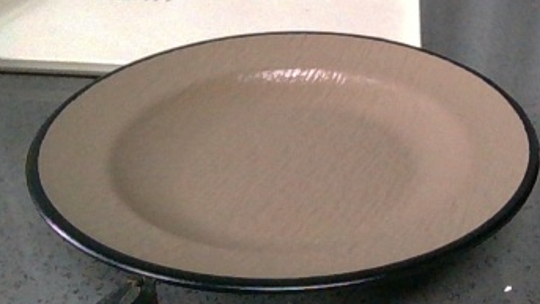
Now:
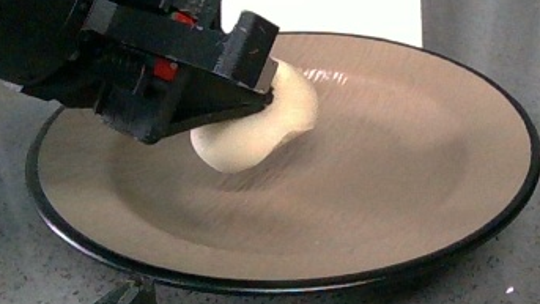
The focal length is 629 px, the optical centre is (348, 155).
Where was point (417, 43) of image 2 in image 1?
[416, 43]
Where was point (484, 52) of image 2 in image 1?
[482, 52]
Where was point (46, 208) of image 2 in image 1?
[47, 207]
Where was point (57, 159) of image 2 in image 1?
[57, 158]
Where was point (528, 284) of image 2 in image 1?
[526, 282]
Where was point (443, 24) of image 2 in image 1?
[441, 24]
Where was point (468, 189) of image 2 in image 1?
[466, 188]
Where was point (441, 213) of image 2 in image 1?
[440, 212]
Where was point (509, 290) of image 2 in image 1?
[507, 289]
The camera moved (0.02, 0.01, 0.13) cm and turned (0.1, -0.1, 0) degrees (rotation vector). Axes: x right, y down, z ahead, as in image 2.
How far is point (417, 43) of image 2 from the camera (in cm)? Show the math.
Match in image 1: (416, 43)
Lens distortion: small
With the camera's turn undone = (416, 43) rotated by (-0.1, 0.1, 0) degrees = (417, 44)
Disparity in y = 44 - 43 = 1 px, too small to triangulate
Depth ≈ 49.5 cm
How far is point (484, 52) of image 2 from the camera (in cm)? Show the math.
Match in image 1: (482, 52)
Lens distortion: small
With the camera's turn undone = (482, 52) rotated by (-0.1, 0.1, 0) degrees = (483, 53)
Disparity in x = 483 - 484 = -1 px, too small to triangulate
Depth ≈ 51.4 cm
